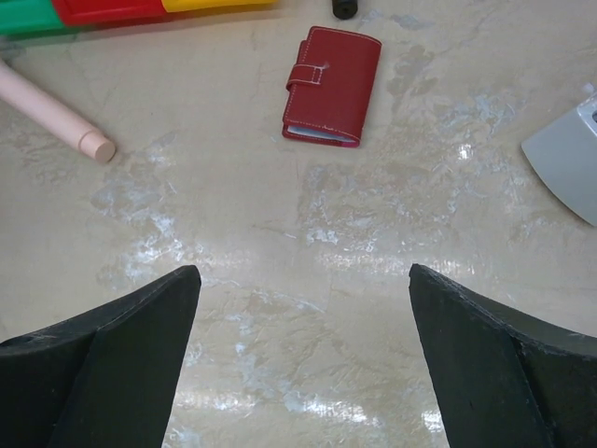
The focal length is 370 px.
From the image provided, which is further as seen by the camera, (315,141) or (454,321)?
(315,141)

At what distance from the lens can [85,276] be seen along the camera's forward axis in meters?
0.371

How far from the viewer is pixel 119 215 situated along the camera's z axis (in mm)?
377

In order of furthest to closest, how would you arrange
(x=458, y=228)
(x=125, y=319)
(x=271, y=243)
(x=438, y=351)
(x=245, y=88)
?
(x=245, y=88), (x=271, y=243), (x=458, y=228), (x=438, y=351), (x=125, y=319)

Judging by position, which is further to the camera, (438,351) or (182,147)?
(182,147)

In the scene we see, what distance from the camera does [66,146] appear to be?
0.402 m

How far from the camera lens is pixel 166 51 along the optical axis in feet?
1.320

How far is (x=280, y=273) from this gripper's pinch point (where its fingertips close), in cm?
19.2

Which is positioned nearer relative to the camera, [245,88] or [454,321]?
[454,321]

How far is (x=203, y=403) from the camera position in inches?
13.00

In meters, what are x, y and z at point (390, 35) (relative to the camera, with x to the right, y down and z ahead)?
(0.084, -0.192, 0.362)

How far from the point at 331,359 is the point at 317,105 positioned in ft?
0.749

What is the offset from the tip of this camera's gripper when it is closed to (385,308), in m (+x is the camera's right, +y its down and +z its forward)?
(0.071, 0.050, 0.169)

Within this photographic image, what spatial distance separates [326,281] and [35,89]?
368 mm

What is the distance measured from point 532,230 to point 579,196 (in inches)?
1.67

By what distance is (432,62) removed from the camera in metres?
0.350

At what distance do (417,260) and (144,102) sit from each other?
1.077 feet

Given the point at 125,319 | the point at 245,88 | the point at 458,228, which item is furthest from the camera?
the point at 245,88

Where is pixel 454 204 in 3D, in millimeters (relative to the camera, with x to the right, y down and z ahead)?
(132, -22, 324)

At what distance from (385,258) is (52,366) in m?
0.286

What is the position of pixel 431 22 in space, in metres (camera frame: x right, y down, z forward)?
(0.124, -0.203, 0.357)

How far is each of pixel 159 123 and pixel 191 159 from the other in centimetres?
5.8

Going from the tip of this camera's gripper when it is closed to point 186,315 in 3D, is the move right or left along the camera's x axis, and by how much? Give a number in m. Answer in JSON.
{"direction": "left", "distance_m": 0.043}

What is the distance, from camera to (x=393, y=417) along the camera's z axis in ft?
0.994

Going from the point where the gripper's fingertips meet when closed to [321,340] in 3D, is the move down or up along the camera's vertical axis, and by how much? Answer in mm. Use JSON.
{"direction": "down", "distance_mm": 79}

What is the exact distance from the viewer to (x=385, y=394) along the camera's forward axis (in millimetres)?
307

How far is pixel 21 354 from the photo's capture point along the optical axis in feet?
0.198
